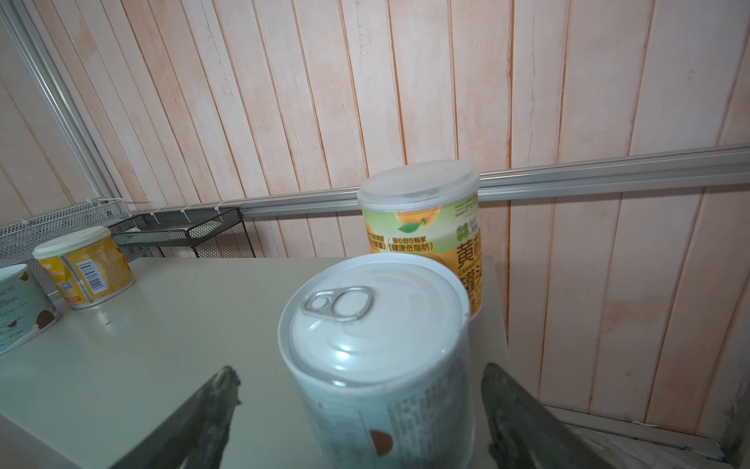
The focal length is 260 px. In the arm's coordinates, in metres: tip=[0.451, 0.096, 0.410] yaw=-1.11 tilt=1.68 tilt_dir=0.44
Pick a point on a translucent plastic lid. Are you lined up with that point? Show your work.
Translucent plastic lid: pixel (418, 186)
Spot straight below the gripper: (354, 379)
Offset right in the image ~ 0.044 m
Offset up in the image ~ 0.073 m
Image right, in the arm's axes = (cos(yaw), sin(yaw)) = (cos(-1.11), sin(-1.11)) = (0.445, -0.896)
Image up, in the arm's axes = (-sin(yaw), cos(yaw)) = (0.896, 0.445)
Move = offset right * image right + offset up * image up = 0.044 * (0.445, -0.896) + 0.073 * (0.896, 0.445) = (0.085, -0.007) m
Target = tip + move = (0.451, 0.096) + (0.085, -0.007) = (0.536, 0.089) m
Length of the move = sqrt(0.085**2 + (-0.007)**2) = 0.085 m
Lined up (within 0.02 m)? 0.085 >= 0.02, so no
